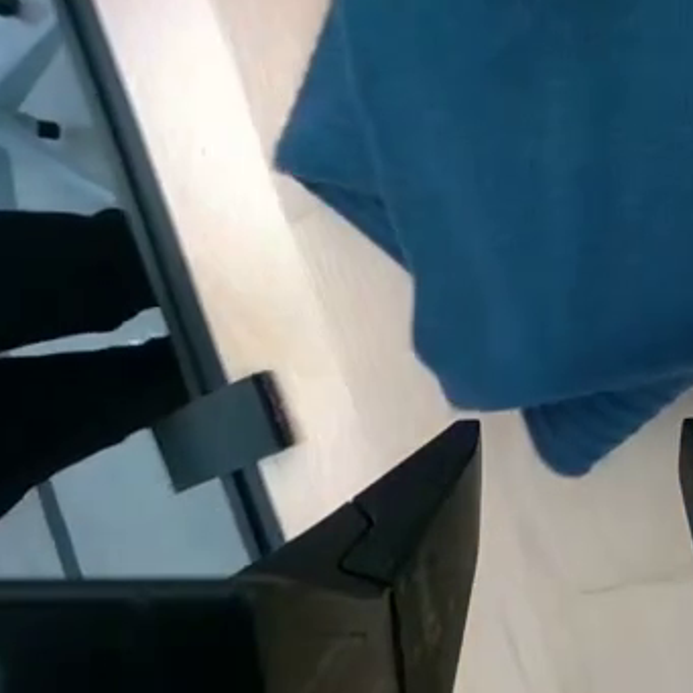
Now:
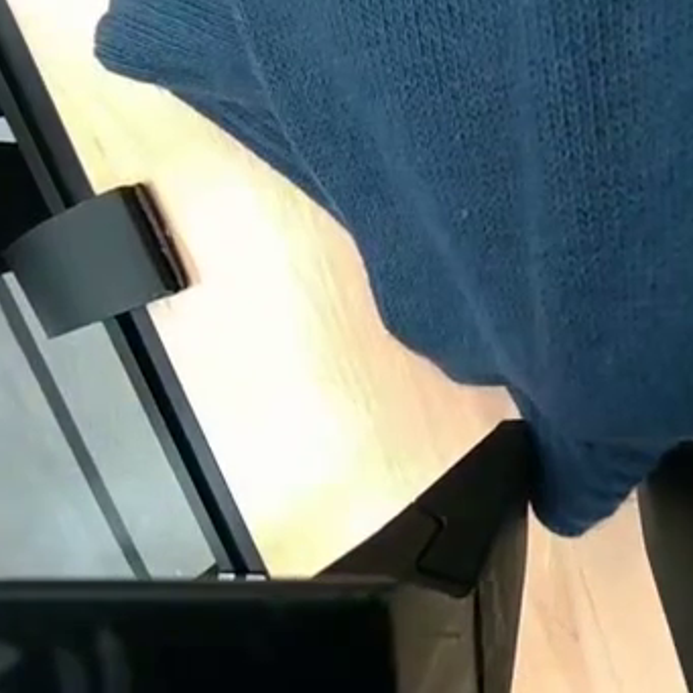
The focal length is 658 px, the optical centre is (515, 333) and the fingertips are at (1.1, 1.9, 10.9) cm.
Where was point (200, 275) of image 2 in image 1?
[303, 435]
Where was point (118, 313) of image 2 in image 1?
[235, 470]
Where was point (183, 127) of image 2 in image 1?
[303, 321]
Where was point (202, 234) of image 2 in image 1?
[308, 404]
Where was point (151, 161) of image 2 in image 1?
[276, 353]
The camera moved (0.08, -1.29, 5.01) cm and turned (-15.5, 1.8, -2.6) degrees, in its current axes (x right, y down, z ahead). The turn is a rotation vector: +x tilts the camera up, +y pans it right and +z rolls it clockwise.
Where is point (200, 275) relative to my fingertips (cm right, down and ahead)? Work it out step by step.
Same point in image 1: (303, 435)
Lens distortion: small
Corrected for the turn = (303, 435) rotated by (15.5, -1.8, 2.6) degrees = (280, 246)
Disparity in x = 280 - 200 = 80 px
Pixels from centre = 280 - 515 = -235 px
Depth = (focal length * move right - pixels from centre * move ahead) / disparity = (658 * 0.08 - (-235) * 5.01) / 80 = (52.64 - (-1177.35)) / 80 = 1229.99 / 80 = 15.4 cm
Right of the camera = (x - centre x) * depth / focal length = (200 - 515) * 15.4 / 658 = -7.4 cm
Down from the camera = (y - centre y) * depth / focal length = (275 - 333) * 15.4 / 658 = -1.4 cm
From the fingertips = (right, down, depth) - fingertips = (-7.4, -1.4, 15.4) - (1.1, 1.9, 10.9) = (-8.5, -3.3, 4.5) cm
Between the fingers? no
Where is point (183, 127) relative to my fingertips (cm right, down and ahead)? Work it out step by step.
Same point in image 1: (303, 321)
Lens distortion: small
Corrected for the turn = (303, 321) rotated by (15.5, -1.8, 2.6) degrees = (275, 125)
Disparity in x = 275 - 183 = 92 px
Pixels from centre = 275 - 515 = -240 px
Depth = (focal length * move right - pixels from centre * move ahead) / disparity = (658 * 0.08 - (-240) * 5.01) / 92 = (52.64 - (-1202.4)) / 92 = 1255.04 / 92 = 13.6 cm
Right of the camera = (x - centre x) * depth / focal length = (183 - 515) * 13.6 / 658 = -6.9 cm
Down from the camera = (y - centre y) * depth / focal length = (127 - 333) * 13.6 / 658 = -4.3 cm
From the fingertips = (right, down, depth) - fingertips = (-6.9, -4.3, 13.6) - (1.1, 1.9, 10.9) = (-8.0, -6.2, 2.7) cm
Between the fingers? no
